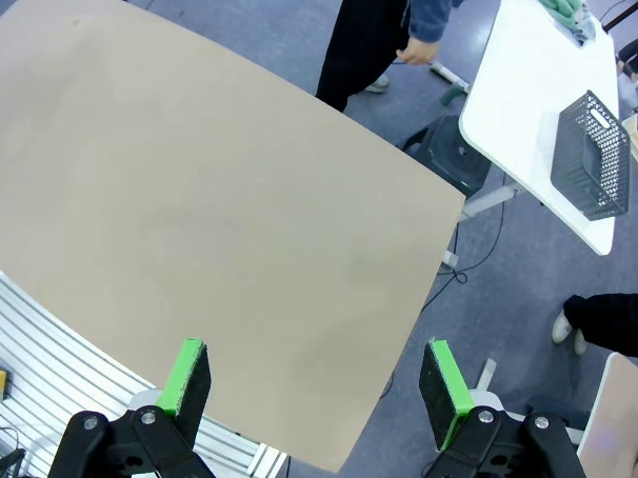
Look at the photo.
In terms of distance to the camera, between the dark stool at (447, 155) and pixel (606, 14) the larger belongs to pixel (606, 14).
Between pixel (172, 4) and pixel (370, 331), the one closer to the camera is pixel (370, 331).
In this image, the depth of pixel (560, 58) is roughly 98.6 cm.
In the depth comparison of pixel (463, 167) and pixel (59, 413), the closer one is pixel (59, 413).
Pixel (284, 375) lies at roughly 59.9 cm from the camera.
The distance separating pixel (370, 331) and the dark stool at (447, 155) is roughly 91.7 cm.
